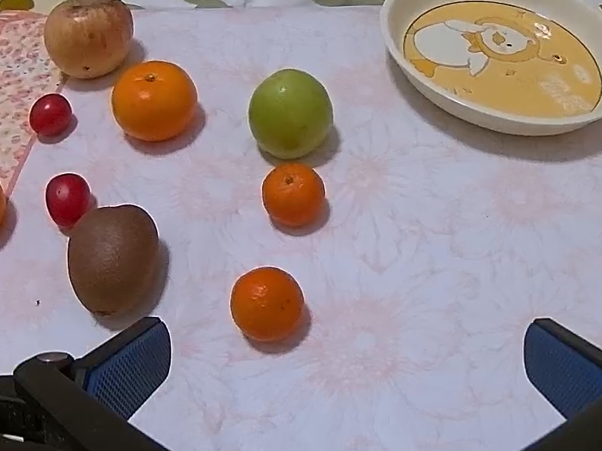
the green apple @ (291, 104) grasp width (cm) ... 5.1
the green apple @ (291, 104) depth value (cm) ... 32.6
